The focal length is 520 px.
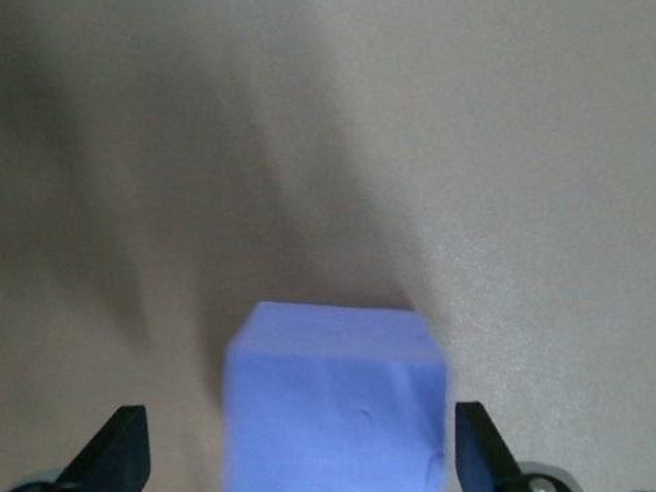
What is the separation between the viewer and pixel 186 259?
0.195m

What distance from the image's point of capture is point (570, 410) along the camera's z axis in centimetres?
19.8

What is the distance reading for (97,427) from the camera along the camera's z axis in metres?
0.203

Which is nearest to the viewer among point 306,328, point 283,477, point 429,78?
point 283,477

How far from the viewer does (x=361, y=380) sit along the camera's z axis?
0.449 feet

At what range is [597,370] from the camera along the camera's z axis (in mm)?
196

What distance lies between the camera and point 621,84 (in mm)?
184

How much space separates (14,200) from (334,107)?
0.407ft

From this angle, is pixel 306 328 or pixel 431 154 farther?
pixel 431 154

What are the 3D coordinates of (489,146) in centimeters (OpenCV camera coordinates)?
(5.9, -3.7, 18.8)

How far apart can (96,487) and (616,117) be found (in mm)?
199

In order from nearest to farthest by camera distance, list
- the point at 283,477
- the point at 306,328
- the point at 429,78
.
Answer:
the point at 283,477
the point at 306,328
the point at 429,78

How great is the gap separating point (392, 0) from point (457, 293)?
109 mm

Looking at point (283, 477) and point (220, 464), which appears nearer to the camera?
point (283, 477)

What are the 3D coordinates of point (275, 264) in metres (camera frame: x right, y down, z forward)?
(-0.019, 0.007, 0.195)

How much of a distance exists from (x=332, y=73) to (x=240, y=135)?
0.040 metres

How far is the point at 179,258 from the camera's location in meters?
0.195

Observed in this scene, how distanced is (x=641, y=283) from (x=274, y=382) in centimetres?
14.4

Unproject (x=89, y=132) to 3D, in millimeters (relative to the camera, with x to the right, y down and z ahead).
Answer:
(-88, -42, 191)

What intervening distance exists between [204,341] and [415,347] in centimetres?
8.6

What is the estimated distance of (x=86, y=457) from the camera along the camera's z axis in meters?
0.123

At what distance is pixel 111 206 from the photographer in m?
0.194
